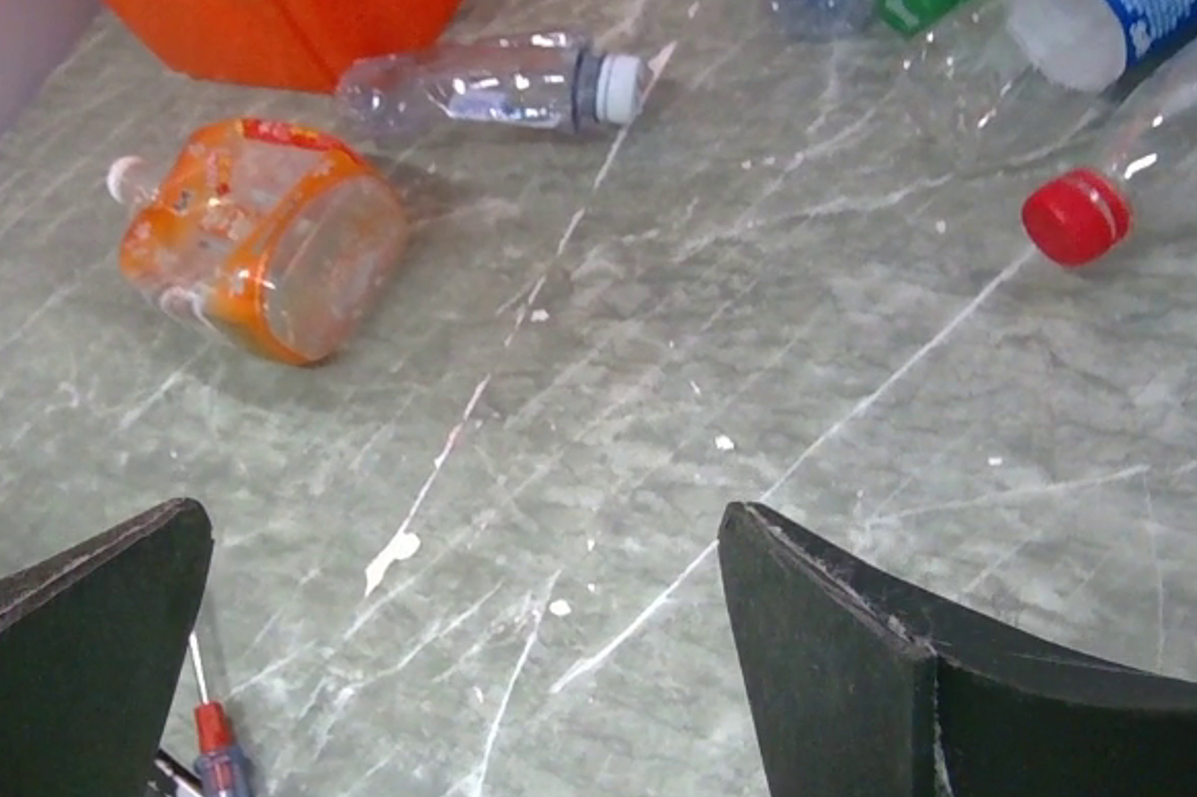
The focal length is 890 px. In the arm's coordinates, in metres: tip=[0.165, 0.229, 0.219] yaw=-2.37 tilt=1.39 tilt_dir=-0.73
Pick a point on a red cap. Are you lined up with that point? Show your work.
Red cap: at (1077, 214)
Spot straight below the gripper: (703, 727)
Offset right in the image: about 0.156 m
Offset up in the image: about 0.155 m
Image right, in the arm's axes = (cos(yaw), sin(yaw)) = (cos(-2.37), sin(-2.37)) = (-0.717, -0.697)
Image up, in the arm's axes = (-sin(yaw), cos(yaw)) = (0.697, -0.717)
Move = offset right * image right + offset up * image up = 0.156 * (-0.717, -0.697) + 0.155 * (0.697, -0.717) = (-0.004, -0.220) m
Goal = tip + move = (0.165, 0.229) + (-0.004, -0.220) = (0.161, 0.009) m
Length of the move = sqrt((-0.004)^2 + (-0.220)^2) = 0.220 m
Lined up (within 0.02 m)? 0.220 >= 0.02, so no
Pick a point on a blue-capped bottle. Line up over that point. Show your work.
Blue-capped bottle: at (1015, 64)
Spot straight below the gripper: (703, 727)
Offset right in the image: about 0.169 m
Offset up in the image: about 0.267 m
Image right, in the arm's axes = (cos(yaw), sin(yaw)) = (cos(-2.37), sin(-2.37)) = (-0.717, -0.697)
Image up, in the arm's axes = (-sin(yaw), cos(yaw)) = (0.697, -0.717)
Move = offset right * image right + offset up * image up = 0.169 * (-0.717, -0.697) + 0.267 * (0.697, -0.717) = (0.065, -0.309) m
Goal = tip + move = (0.165, 0.229) + (0.065, -0.309) = (0.230, -0.080) m
Length of the move = sqrt(0.065^2 + (-0.309)^2) = 0.316 m
Already lined up (within 0.02 m)? 0.316 >= 0.02, so no
